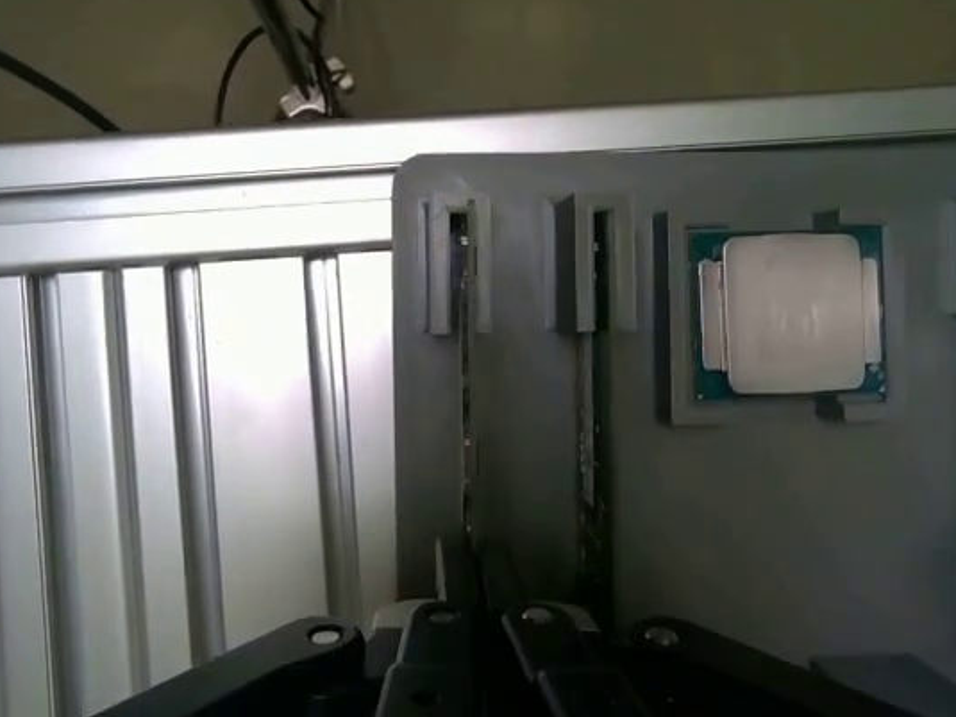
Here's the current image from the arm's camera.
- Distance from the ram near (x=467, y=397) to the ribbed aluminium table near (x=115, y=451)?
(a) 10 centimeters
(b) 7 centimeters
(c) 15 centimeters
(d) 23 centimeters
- a
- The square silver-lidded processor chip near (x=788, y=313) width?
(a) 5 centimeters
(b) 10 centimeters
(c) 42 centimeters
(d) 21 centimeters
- a
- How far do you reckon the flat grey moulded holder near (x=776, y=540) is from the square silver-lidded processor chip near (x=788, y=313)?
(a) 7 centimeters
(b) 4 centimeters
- a
